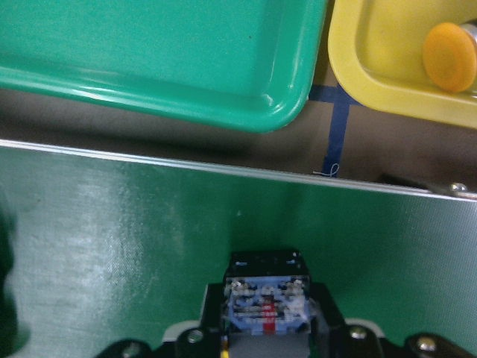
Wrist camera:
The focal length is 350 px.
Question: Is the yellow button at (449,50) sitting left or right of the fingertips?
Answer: Right.

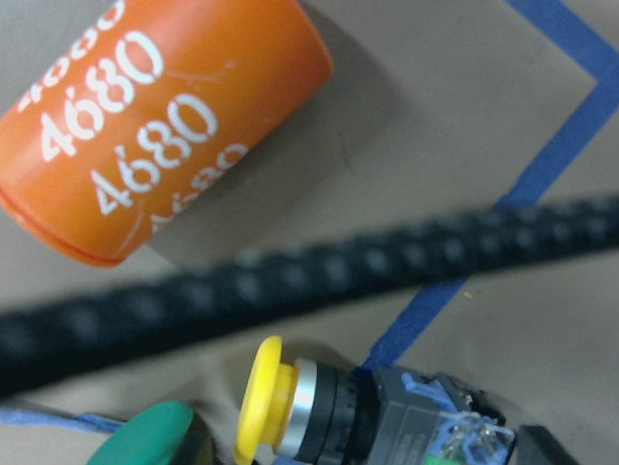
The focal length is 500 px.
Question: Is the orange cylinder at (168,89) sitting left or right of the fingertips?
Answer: Left.

